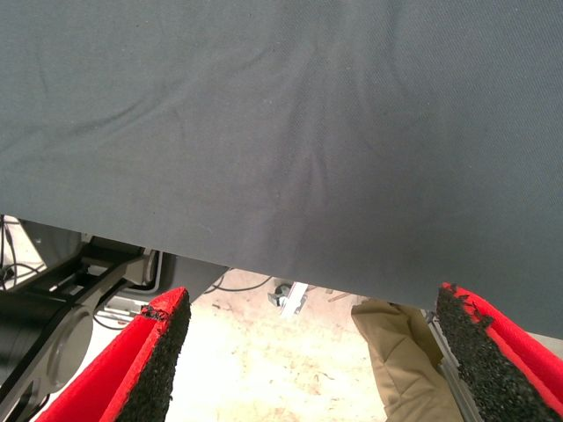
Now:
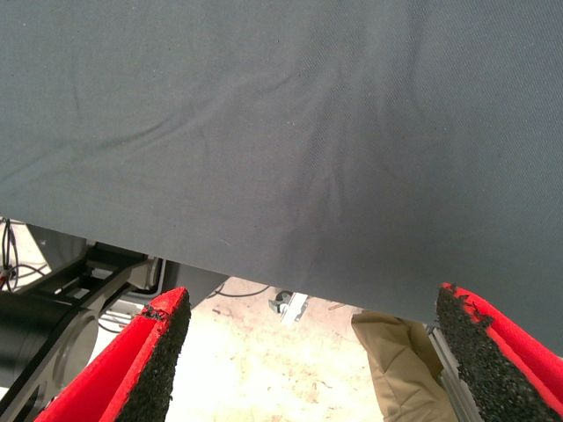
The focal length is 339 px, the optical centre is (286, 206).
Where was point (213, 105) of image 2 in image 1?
[186, 85]
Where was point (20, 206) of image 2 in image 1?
out of view
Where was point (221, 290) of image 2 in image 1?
[220, 285]
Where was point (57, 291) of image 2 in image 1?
[52, 288]
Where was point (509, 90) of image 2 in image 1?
[494, 59]
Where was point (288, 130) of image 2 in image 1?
[265, 109]
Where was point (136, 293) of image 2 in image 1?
[133, 289]
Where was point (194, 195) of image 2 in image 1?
[172, 180]
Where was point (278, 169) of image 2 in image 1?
[257, 150]
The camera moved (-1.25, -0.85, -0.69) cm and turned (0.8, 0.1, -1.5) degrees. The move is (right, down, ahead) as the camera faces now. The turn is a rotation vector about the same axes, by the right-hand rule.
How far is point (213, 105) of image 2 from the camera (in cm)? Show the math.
Same point in image 1: (186, 85)
Lens distortion: small
Without the rotation = (186, 85) rotated by (-0.8, -0.1, 1.5) degrees = (189, 88)
Parallax in x = 189 - 213 = -24 px
Pixels from centre = 189 - 286 = -97 px
Depth = (focal length * move right - pixels from centre * move ahead) / parallax = (339 * (-1.25) - (-97) * (-0.69)) / (-24) = (-423.75 - 66.93) / (-24) = -490.68 / (-24) = 20.4 cm
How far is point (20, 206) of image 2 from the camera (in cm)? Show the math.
Same point in image 1: out of view, so can't triangulate
Depth by eye ≈ 23.2 cm
